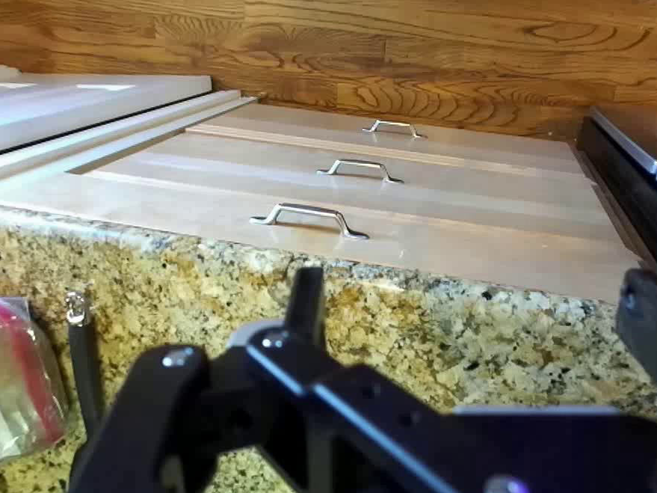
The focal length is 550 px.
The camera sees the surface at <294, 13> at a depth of 49 inches.
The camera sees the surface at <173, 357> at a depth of 4 inches.
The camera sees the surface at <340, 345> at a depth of 19 inches.
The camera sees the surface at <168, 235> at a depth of 20 inches.
